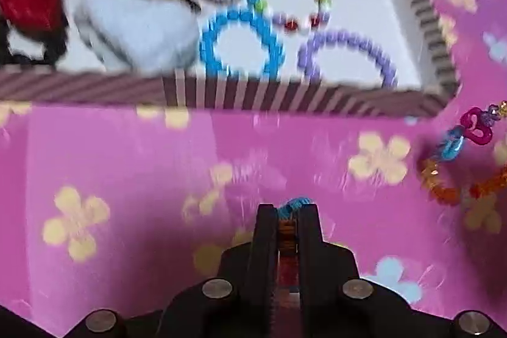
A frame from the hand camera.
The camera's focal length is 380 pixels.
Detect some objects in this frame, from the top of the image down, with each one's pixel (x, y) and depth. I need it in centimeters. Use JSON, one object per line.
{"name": "purple beaded bracelet", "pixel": [316, 41], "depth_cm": 26.3}
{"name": "blue beaded bracelet", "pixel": [214, 67], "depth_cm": 23.0}

